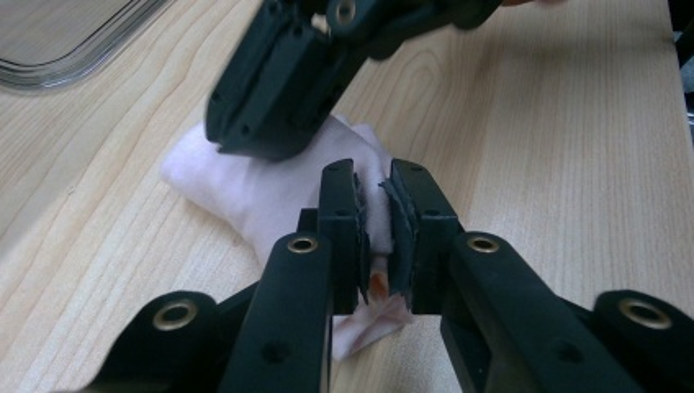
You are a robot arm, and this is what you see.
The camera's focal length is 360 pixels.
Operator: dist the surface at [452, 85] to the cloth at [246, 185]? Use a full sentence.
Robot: Taking depth into account, the surface at [452, 85] and the cloth at [246, 185] are 11.3 centimeters apart.
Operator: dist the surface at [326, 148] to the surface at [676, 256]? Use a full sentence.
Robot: Taking depth into account, the surface at [326, 148] and the surface at [676, 256] are 12.7 centimeters apart.
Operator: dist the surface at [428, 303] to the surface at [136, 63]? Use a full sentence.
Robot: Taking depth into account, the surface at [428, 303] and the surface at [136, 63] are 19.1 centimeters apart.
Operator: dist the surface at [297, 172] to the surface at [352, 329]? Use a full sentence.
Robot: Taking depth into account, the surface at [297, 172] and the surface at [352, 329] are 4.7 centimeters apart.
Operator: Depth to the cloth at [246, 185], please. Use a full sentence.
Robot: From the look of it, the cloth at [246, 185] is 10.7 centimeters from the camera.
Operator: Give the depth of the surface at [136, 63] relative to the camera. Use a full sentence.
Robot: Measured from the camera, the surface at [136, 63] is 18.4 centimeters away.
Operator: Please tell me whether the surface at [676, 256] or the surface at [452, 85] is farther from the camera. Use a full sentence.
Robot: For the surface at [676, 256] versus the surface at [452, 85], the deeper object is the surface at [452, 85].
